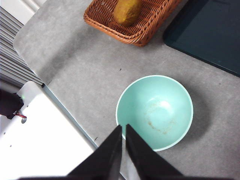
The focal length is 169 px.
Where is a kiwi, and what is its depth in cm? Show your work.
Location: (127, 11)
Edges: (113, 13), (139, 13)
Apparent size = 139 - 113 = 26 px
Real size: about 6.0 cm
Depth = focal length * real size / apparent size = 169 * 6.0 / 26 = 39.0 cm
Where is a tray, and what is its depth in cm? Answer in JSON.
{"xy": [210, 34], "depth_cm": 32.2}
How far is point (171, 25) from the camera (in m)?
0.365
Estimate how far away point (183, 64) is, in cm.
32.4
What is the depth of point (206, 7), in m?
0.347
